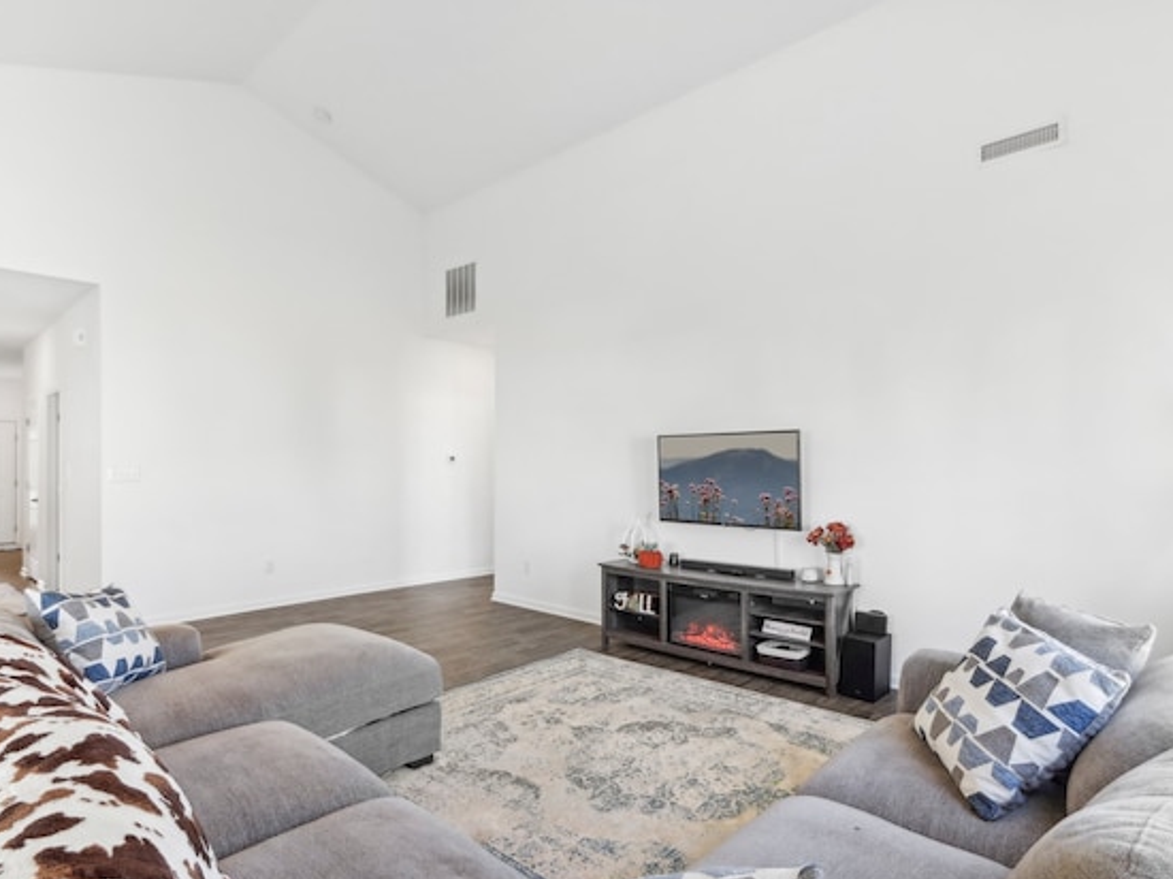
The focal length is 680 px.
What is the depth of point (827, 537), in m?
3.846
